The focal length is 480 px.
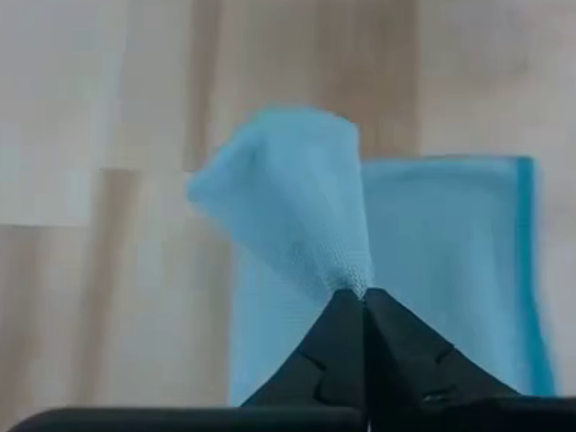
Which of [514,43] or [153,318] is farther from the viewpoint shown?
[514,43]

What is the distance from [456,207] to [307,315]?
0.251 ft

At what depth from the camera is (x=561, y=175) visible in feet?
0.659

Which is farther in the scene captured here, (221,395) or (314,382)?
(221,395)

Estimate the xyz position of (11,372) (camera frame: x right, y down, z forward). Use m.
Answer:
(-0.105, 0.059, 0.184)

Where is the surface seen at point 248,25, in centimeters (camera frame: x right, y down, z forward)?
(-1.8, -8.7, 22.1)

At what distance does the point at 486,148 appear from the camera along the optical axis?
20.4 cm

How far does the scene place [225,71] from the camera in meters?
0.215

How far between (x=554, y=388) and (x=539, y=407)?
17.2 centimetres

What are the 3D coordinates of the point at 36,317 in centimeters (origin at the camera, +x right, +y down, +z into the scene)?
(-9.8, 3.9, 18.9)

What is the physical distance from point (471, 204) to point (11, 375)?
193 mm

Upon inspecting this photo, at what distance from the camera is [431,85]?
0.213 m

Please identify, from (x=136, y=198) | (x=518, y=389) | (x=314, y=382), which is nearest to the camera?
(x=314, y=382)

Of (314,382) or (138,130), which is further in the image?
(138,130)

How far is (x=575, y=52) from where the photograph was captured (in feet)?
0.709

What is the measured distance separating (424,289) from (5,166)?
18.0 centimetres

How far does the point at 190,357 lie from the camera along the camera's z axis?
0.184 meters

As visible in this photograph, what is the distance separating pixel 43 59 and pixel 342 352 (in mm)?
208

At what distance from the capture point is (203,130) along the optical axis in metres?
0.208

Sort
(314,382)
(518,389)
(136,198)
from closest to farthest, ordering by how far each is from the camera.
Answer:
1. (314,382)
2. (518,389)
3. (136,198)

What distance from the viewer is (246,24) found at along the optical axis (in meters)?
0.222

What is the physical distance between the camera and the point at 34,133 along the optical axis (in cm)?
20.9

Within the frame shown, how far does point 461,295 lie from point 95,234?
14.9 cm
